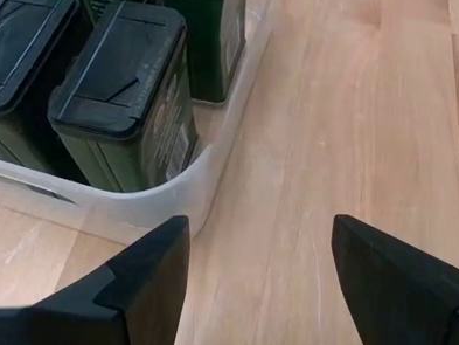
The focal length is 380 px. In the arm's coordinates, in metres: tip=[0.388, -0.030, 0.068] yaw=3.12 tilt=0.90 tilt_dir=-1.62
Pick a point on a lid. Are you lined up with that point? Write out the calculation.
Lid: at (101, 101)
Where the gripper would land if lowered vertically: (241, 297)
Offset right in the picture ≈ -0.047 m
Offset up in the picture ≈ 0.038 m
Picture right, in the arm's axes = (cos(yaw), sin(yaw)) = (cos(3.12), sin(3.12)) = (-1.000, 0.022)
Picture up, in the arm's axes = (-sin(yaw), cos(yaw)) = (-0.022, -1.000)
Move = offset right × picture right + offset up × picture up = -0.047 × (-1.000, 0.022) + 0.038 × (-0.022, -1.000) = (0.046, -0.039) m
New position = tip + move = (0.388, -0.030) + (0.046, -0.039) = (0.434, -0.069) m
Distance to move = √(0.046² + (-0.039)²) = 0.060 m
Lined up (within 0.02 m)? 0.060 ≥ 0.02, so no
